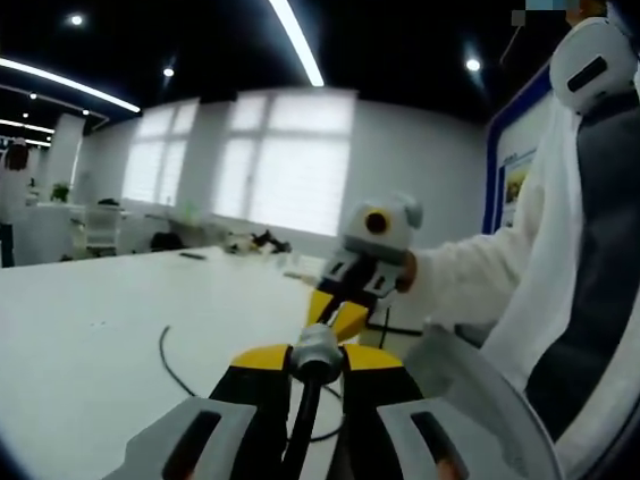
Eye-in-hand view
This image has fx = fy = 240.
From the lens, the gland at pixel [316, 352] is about 0.1 m away.
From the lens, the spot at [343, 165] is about 2.5 m away.
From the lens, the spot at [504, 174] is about 1.7 m away.
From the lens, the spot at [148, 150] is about 3.0 m away.
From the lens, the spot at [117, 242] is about 2.1 m away.
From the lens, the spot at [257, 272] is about 1.3 m away.
